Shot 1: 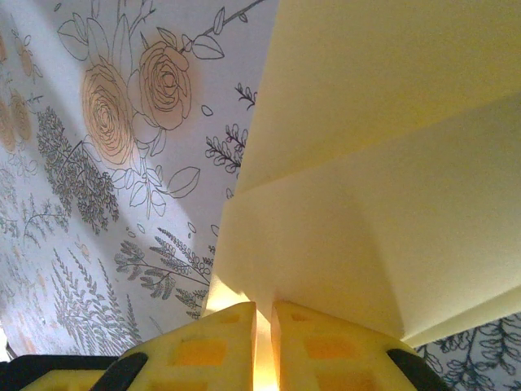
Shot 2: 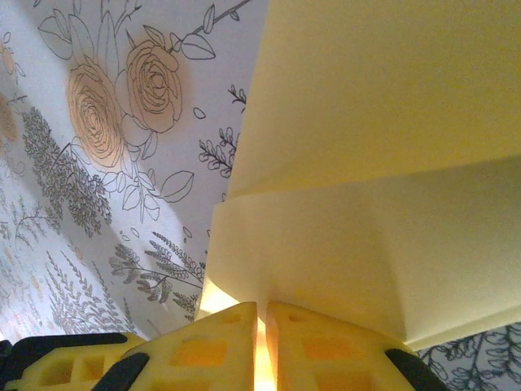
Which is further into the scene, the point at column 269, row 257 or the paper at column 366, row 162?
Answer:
I think the point at column 269, row 257.
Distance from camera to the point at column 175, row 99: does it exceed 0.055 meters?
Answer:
yes
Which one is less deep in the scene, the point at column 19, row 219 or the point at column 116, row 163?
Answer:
The point at column 116, row 163.
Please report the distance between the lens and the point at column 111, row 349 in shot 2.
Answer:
Maybe 0.127 meters.
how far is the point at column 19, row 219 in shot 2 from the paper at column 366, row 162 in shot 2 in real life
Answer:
The distance is about 0.263 meters.
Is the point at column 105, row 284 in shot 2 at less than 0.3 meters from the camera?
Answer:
yes
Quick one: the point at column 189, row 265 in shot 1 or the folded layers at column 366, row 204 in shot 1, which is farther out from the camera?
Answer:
The point at column 189, row 265 in shot 1 is the farther one.
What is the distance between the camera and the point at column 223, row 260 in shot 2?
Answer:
It's about 0.097 meters away.
